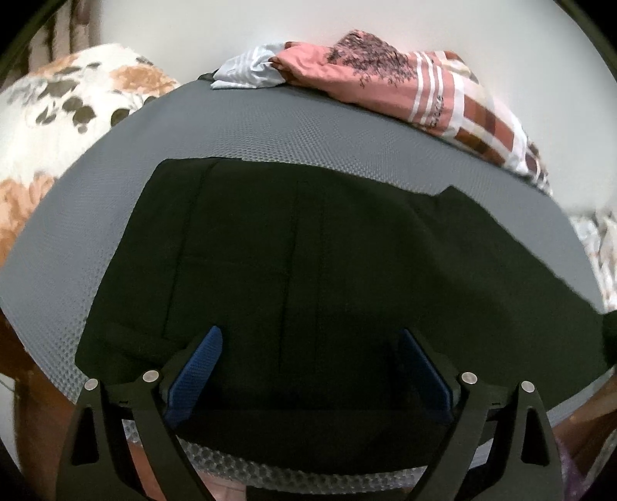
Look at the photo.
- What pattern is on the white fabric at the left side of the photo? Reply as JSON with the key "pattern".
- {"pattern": "floral"}
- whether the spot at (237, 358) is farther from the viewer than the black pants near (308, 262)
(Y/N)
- N
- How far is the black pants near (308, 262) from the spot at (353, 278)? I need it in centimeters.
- ~2.7 centimeters
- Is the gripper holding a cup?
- No, there's no cup in it.
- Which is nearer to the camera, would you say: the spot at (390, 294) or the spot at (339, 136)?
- The spot at (390, 294)
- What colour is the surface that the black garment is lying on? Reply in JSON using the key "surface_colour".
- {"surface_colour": "grey"}
